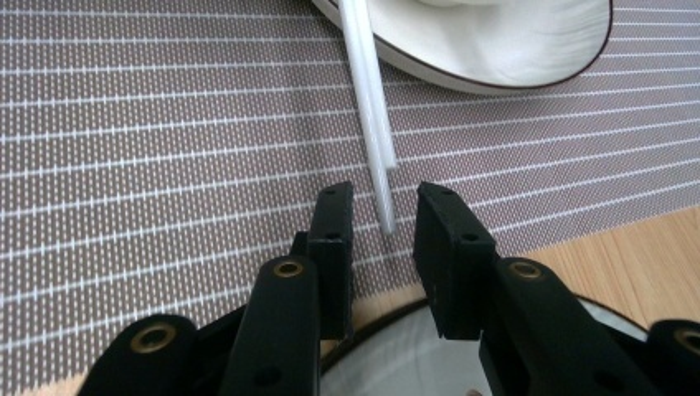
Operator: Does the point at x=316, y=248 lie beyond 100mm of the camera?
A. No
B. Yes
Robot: A.
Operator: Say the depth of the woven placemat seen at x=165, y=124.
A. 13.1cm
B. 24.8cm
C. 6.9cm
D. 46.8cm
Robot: A.
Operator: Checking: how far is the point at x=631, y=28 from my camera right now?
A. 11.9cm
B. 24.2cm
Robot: B.
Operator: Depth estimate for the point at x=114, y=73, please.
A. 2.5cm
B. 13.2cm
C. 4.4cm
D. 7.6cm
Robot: B.
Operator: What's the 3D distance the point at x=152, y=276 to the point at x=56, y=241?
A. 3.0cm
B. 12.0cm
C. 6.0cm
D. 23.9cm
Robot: A.
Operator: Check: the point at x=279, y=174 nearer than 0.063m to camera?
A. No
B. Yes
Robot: A.
